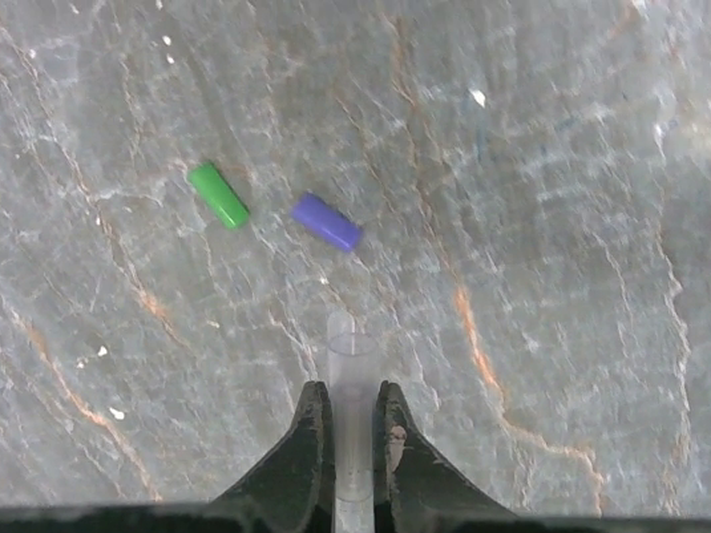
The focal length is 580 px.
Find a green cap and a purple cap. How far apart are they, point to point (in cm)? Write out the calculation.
Green cap: pixel (206, 180), depth ≈ 25.6 cm
Purple cap: pixel (312, 213), depth ≈ 24.8 cm
Difference in the image plane ≈ 5.1 cm
Depth difference = 25.6 - 24.8 = 0.8 cm
Straight-line distance = √(difference in the image plane² + depth difference²) = √(5.1² + 0.8²) = 5.2 cm
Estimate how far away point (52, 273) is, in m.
0.322
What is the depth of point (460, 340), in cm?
26.7
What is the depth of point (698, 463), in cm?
26.1
